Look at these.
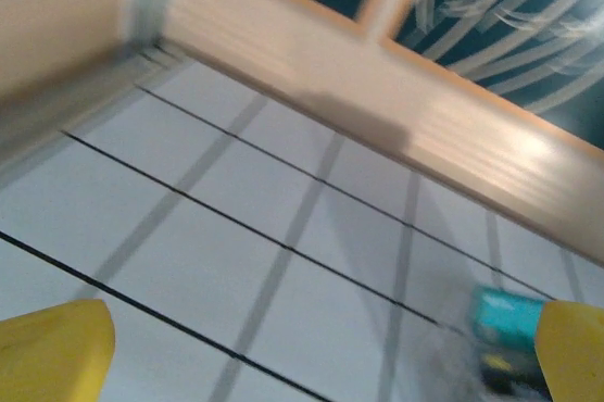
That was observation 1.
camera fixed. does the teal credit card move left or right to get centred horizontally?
left
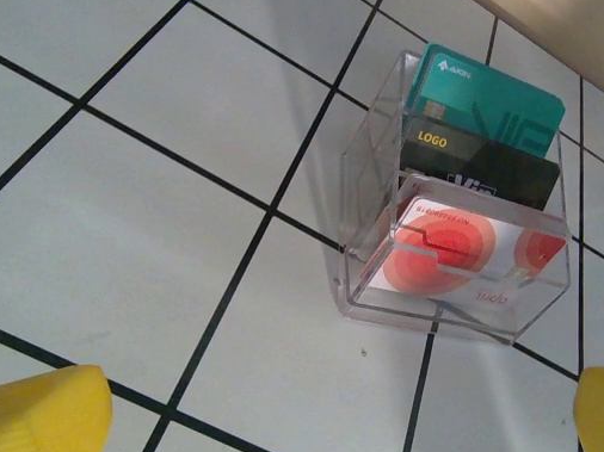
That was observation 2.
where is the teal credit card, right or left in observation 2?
right
